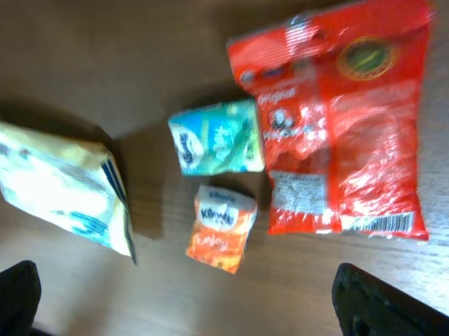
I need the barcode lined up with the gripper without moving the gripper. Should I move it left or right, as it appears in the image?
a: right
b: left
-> b
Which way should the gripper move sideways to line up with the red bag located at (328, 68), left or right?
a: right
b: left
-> a
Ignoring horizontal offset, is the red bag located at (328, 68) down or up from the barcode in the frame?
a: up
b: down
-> a
